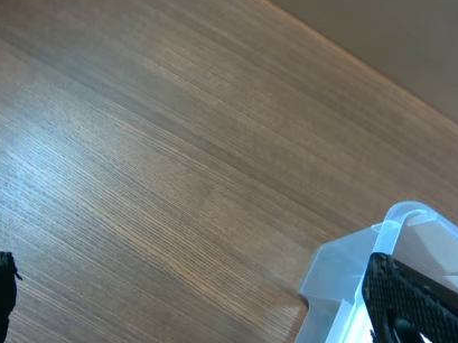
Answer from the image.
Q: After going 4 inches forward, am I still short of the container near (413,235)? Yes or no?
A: yes
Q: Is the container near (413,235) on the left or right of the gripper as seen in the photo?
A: That's right.
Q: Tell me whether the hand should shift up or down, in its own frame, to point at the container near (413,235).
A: Move the gripper down.
